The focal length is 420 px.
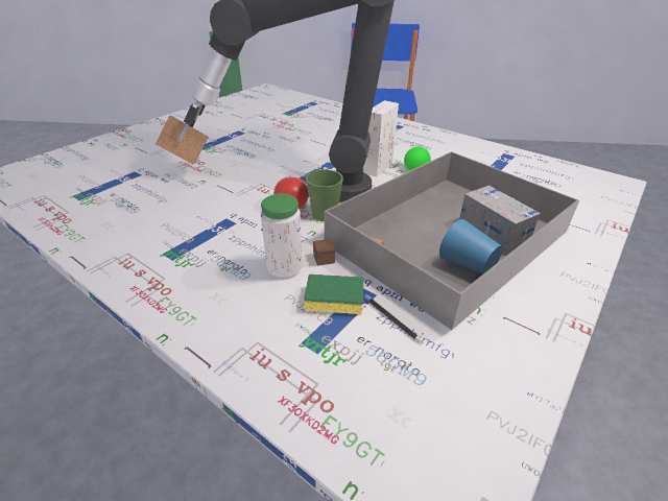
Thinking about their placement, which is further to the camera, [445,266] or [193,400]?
[193,400]

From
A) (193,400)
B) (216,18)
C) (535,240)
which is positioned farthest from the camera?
(193,400)

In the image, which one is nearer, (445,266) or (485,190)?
(445,266)

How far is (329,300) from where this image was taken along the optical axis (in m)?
0.651

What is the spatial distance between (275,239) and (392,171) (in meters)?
0.493

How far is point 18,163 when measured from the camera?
3.554 ft

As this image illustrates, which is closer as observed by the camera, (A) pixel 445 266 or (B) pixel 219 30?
(A) pixel 445 266

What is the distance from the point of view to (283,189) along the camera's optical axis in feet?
2.832

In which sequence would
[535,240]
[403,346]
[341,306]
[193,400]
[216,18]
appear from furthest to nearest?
[193,400]
[216,18]
[535,240]
[341,306]
[403,346]

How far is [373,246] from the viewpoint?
0.703 m

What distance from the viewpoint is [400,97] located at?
266.0cm

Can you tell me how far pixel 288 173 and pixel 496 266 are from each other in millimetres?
587

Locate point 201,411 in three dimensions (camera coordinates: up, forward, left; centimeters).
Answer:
(-55.0, 141.6, 45.0)

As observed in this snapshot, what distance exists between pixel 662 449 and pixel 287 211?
1481 mm

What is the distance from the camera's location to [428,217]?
0.887m

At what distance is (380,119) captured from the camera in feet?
3.115

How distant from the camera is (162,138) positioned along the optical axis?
0.938 m

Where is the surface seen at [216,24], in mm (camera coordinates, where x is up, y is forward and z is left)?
(441, 809, 229)

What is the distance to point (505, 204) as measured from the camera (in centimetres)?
79.2

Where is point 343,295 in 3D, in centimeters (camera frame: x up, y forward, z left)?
(-7.2, 65.8, -1.6)

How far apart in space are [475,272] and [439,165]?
32.9 centimetres

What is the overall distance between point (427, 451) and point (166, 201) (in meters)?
0.746

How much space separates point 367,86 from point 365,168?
0.881 ft
